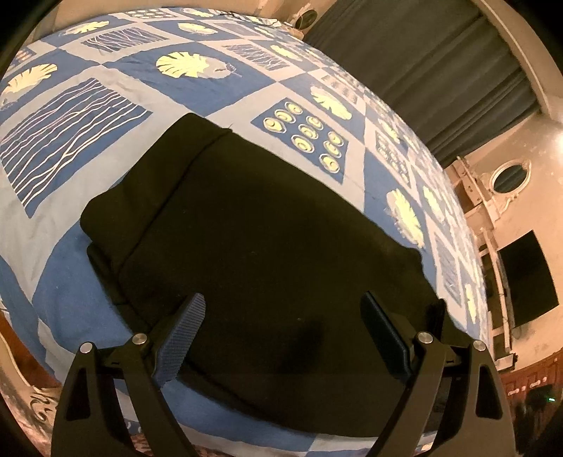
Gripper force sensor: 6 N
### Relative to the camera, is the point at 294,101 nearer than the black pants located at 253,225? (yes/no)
No.

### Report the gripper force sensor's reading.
The gripper force sensor reads 6 N.

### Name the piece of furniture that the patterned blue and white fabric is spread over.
Bed

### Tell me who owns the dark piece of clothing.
The photo can't show who owns the dark clothing.

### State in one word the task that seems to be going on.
Folding

